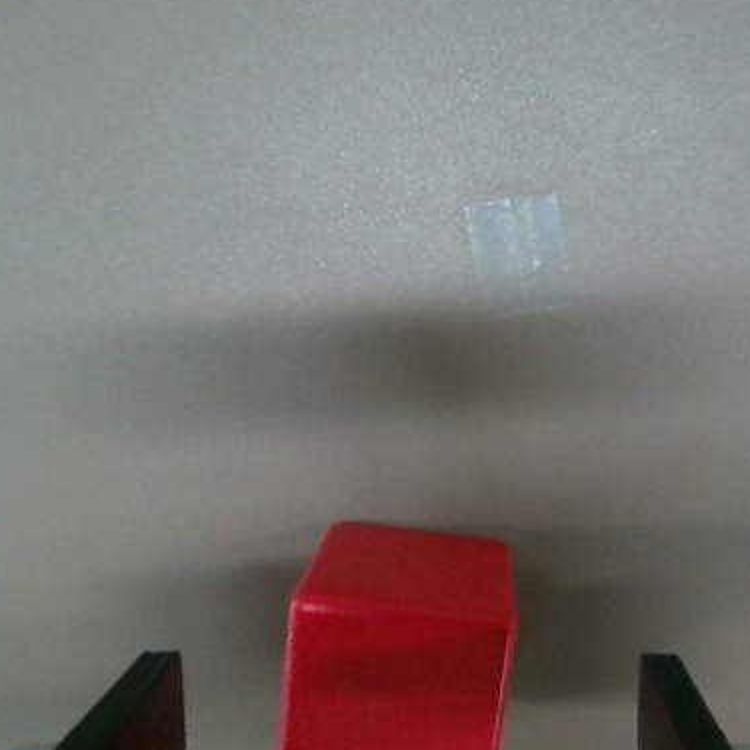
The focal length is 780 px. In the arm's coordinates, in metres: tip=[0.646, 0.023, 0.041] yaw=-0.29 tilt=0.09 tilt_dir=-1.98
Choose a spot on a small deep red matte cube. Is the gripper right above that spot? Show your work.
Small deep red matte cube: pixel (405, 619)
Going straight down, the gripper lands at: (414, 662)
Offset right in the image ~ -0.002 m
Offset up in the image ~ 0.010 m
Image right, in the arm's axes = (cos(yaw), sin(yaw)) = (cos(-0.29), sin(-0.29)) = (0.958, -0.286)
Image up, in the arm's axes = (-sin(yaw), cos(yaw)) = (0.286, 0.958)
Move = offset right * image right + offset up * image up = -0.002 * (0.958, -0.286) + 0.010 * (0.286, 0.958) = (0.001, 0.010) m
Target = tip + move = (0.646, 0.023) + (0.001, 0.010) = (0.647, 0.033) m
Length of the move = sqrt(0.001**2 + 0.010**2) = 0.010 m
Lined up (within 0.02 m)? 0.010 < 0.02, so yes
